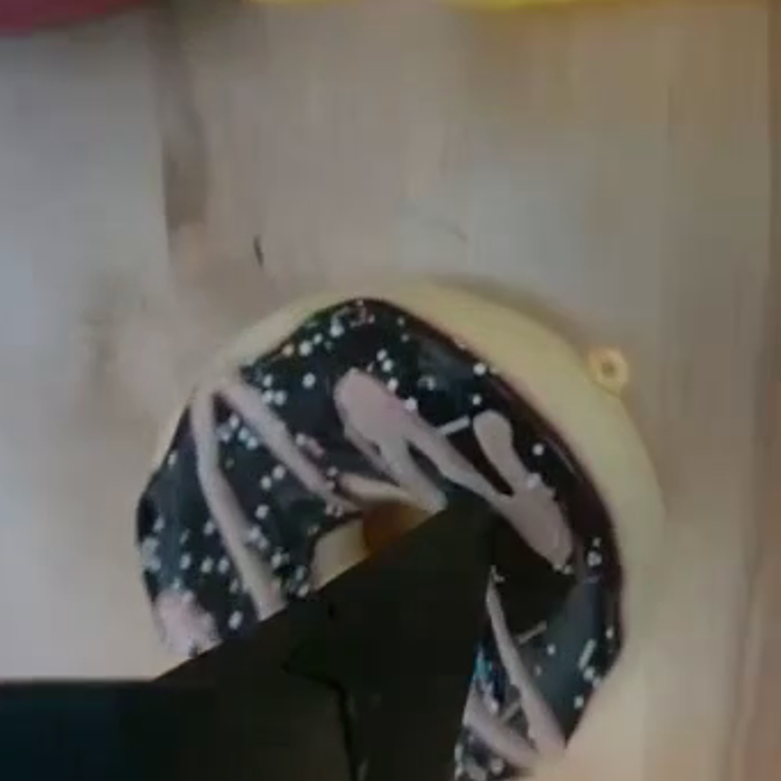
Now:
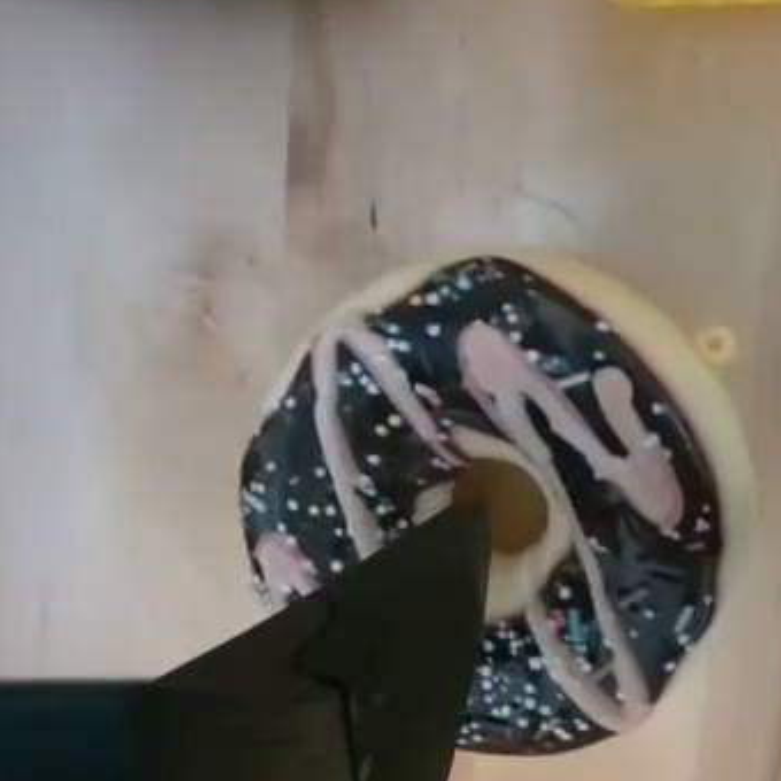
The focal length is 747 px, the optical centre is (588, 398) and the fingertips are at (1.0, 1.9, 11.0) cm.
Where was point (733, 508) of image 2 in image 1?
[633, 536]
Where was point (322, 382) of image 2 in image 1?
[202, 438]
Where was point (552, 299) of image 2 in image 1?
[429, 342]
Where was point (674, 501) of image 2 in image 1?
[561, 538]
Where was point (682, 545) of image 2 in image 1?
[575, 580]
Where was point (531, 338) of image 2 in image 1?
[408, 385]
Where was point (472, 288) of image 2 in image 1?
[344, 335]
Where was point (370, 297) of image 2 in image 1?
[248, 346]
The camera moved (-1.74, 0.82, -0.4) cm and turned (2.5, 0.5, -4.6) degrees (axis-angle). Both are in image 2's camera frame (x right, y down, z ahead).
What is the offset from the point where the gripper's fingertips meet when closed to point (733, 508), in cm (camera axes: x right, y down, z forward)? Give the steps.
Match in image 1: (633, 536)
Lens distortion: small
Corrected for the turn = (633, 536) rotated by (-2.5, -0.5, 4.6) degrees = (614, 573)
Shift in x = 614 - 733 = -119 px
Pixels from centre = 614 - 588 = 26 px
Depth = (focal length * move right - pixels from centre * move ahead) / shift = (747 * (-1.74) - 26 * (-0.4)) / (-119) = (-1299.78 - (-10.4)) / (-119) = -1289.38 / (-119) = 10.8 cm
Right of the camera = (x - centre x) * depth / focal length = (733 - 588) * 10.8 / 747 = 2.1 cm
Down from the camera = (y - centre y) * depth / focal length = (508 - 398) * 10.8 / 747 = 1.6 cm
From the fingertips = (right, down, depth) - fingertips = (2.1, 1.6, 10.8) - (1.0, 1.9, 11.0) = (1.1, -0.3, -0.2) cm
Between the fingers? yes
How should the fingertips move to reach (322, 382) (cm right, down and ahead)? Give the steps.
Match in image 1: (202, 438)
Lens distortion: small
Corrected for the turn = (202, 438) rotated by (-2.5, -0.5, 4.6) degrees = (189, 439)
Shift in x = 189 - 322 = -133 px
Pixels from centre = 189 - 588 = -399 px
Depth = (focal length * move right - pixels from centre * move ahead) / shift = (747 * (-1.74) - (-399) * (-0.4)) / (-133) = (-1299.78 - 159.6) / (-133) = -1459.38 / (-133) = 11.0 cm
Right of the camera = (x - centre x) * depth / focal length = (322 - 588) * 11.0 / 747 = -3.9 cm
Down from the camera = (y - centre y) * depth / focal length = (382 - 398) * 11.0 / 747 = -0.2 cm
From the fingertips = (right, down, depth) - fingertips = (-3.9, -0.2, 11.0) - (1.0, 1.9, 11.0) = (-4.9, -2.1, 0.0) cm
Between the fingers? no
